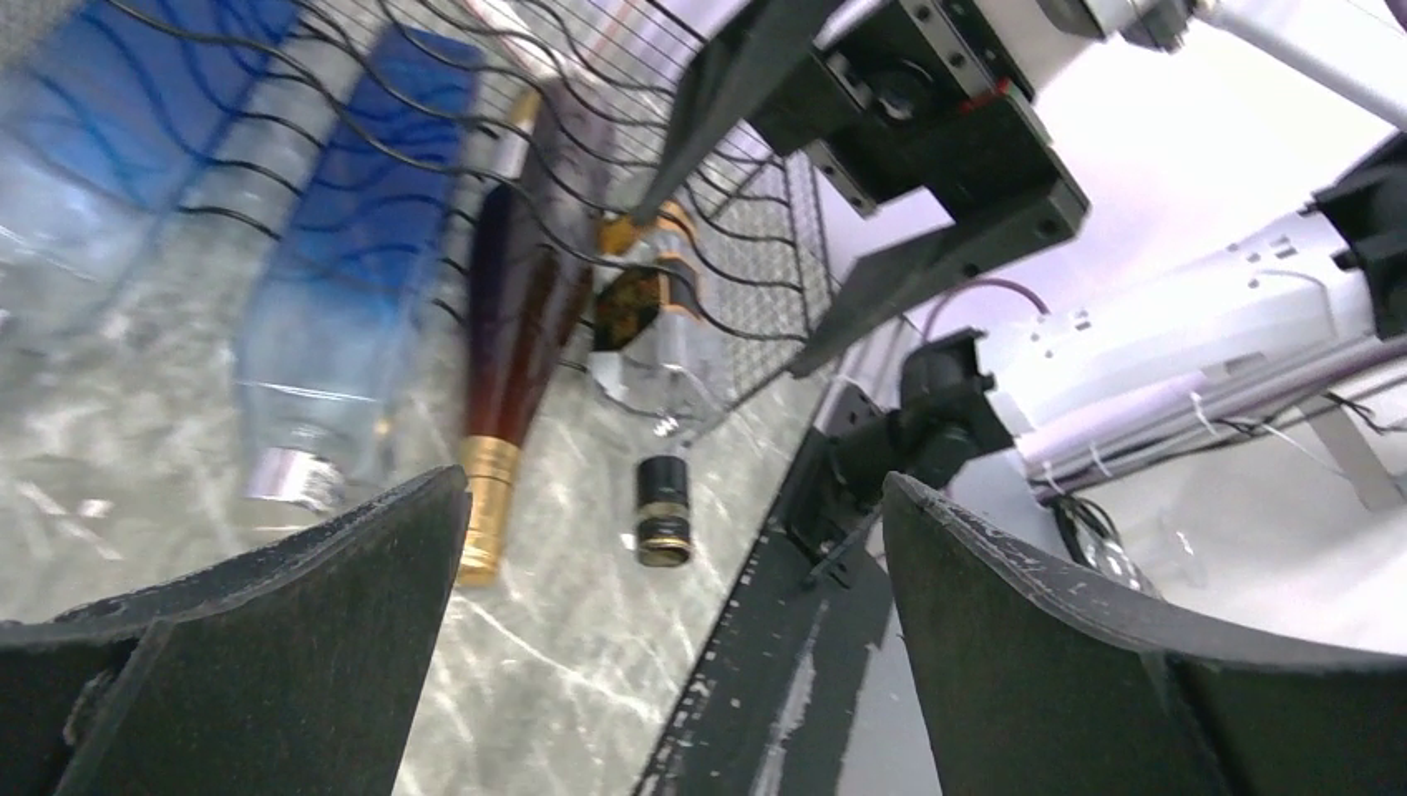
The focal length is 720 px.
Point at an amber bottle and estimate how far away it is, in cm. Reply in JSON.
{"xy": [535, 231], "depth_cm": 39.6}
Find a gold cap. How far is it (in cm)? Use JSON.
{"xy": [490, 455], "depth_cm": 32.9}
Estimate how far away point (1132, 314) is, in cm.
41.7
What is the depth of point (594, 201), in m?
0.438
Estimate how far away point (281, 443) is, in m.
0.252
